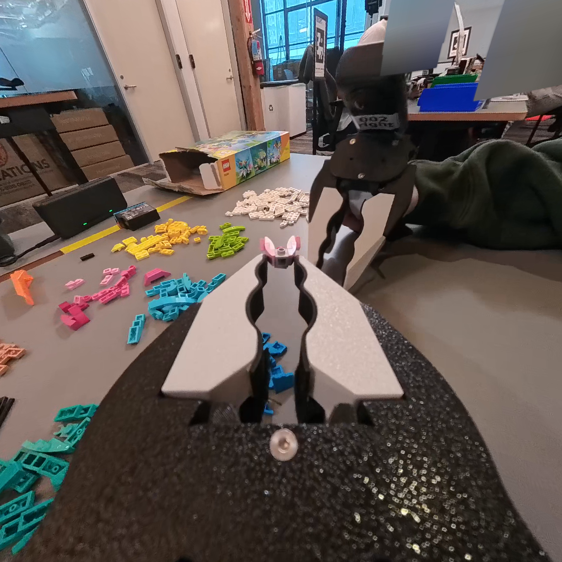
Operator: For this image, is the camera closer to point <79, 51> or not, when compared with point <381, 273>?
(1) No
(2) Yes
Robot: (1) No
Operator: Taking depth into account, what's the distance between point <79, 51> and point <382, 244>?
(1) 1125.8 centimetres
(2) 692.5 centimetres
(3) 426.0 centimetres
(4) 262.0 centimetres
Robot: (3) 426.0 centimetres
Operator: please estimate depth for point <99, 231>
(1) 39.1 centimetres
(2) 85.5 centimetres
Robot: (1) 39.1 centimetres
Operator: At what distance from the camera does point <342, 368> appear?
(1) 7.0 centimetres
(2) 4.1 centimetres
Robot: (1) 7.0 centimetres
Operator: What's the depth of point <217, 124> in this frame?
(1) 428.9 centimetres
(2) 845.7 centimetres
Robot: (1) 428.9 centimetres
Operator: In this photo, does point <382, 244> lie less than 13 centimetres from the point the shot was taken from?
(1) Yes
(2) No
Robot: (2) No
